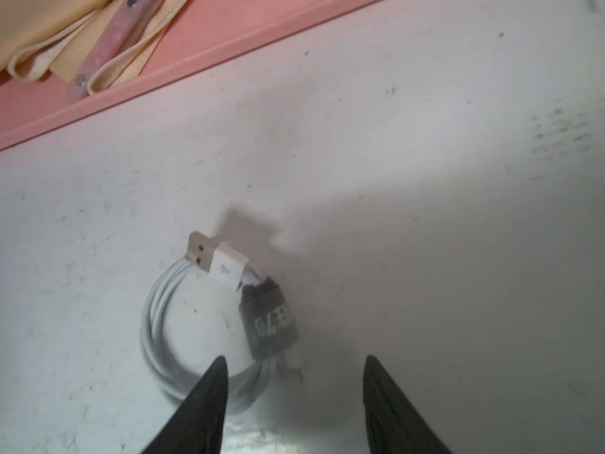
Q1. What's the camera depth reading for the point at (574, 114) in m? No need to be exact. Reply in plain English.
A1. The point at (574, 114) appears at a camera distance of 0.10 meters.

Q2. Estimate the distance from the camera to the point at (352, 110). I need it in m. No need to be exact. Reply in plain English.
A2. The estimated depth of the point at (352, 110) from the camera is 0.12 meters.

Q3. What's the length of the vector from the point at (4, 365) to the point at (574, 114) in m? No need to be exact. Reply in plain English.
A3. The distance separating the point at (4, 365) and the point at (574, 114) is roughly 0.29 meters.

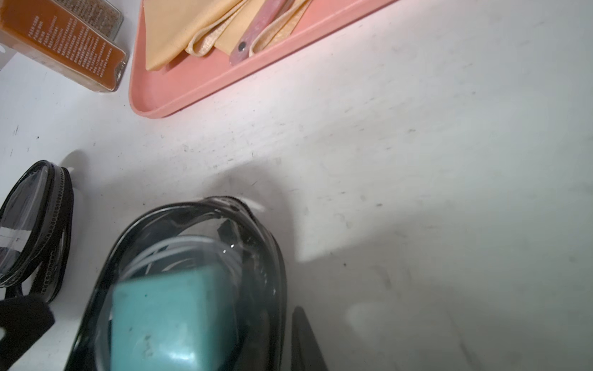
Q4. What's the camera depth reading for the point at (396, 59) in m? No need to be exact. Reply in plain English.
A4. The point at (396, 59) appears at a camera distance of 0.11 meters.

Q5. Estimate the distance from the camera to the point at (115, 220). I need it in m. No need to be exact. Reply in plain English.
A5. The estimated depth of the point at (115, 220) from the camera is 0.18 meters.

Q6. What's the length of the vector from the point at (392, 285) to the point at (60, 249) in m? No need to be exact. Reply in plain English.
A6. The distance separating the point at (392, 285) and the point at (60, 249) is roughly 0.25 meters.

